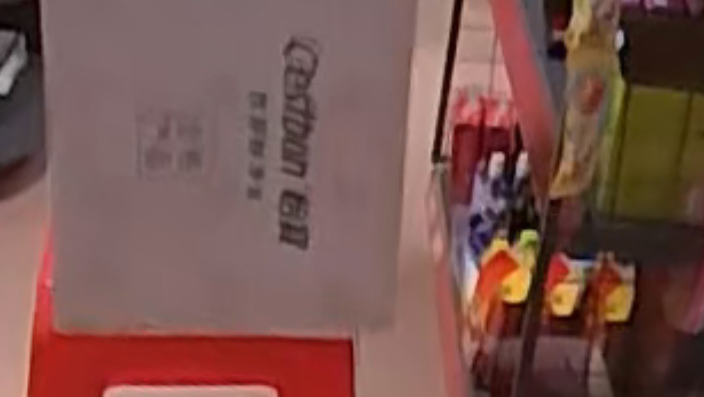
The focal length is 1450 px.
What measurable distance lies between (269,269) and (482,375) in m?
0.415

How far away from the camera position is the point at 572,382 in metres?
1.292

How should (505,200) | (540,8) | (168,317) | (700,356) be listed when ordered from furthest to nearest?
(505,200) > (540,8) > (700,356) > (168,317)

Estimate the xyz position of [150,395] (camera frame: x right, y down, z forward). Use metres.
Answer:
(-0.207, 0.203, 1.537)

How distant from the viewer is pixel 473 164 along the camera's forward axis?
1.666 metres

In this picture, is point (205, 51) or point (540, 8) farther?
point (540, 8)

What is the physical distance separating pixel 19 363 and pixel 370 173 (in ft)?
3.117

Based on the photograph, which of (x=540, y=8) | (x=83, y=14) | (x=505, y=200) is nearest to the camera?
(x=83, y=14)

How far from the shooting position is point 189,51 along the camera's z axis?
100.2 centimetres

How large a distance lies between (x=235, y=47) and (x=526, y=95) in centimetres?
59.9

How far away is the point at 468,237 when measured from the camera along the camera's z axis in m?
1.670

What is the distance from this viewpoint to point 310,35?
3.305ft

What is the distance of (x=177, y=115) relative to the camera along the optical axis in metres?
1.032

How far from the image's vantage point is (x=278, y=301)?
1.110m

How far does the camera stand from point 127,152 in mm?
1053

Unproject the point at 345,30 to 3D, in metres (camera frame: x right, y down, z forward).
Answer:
(-0.005, -0.117, 1.013)

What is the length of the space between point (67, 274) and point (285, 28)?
26.1 cm

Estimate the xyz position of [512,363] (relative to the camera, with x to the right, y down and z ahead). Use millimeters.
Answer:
(155, 159, 1401)

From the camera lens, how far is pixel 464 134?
1.672 meters

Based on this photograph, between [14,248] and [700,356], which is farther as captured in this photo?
[14,248]

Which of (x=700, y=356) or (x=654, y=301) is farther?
(x=654, y=301)

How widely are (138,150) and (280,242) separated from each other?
0.127 m

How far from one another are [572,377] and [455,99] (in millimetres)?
479
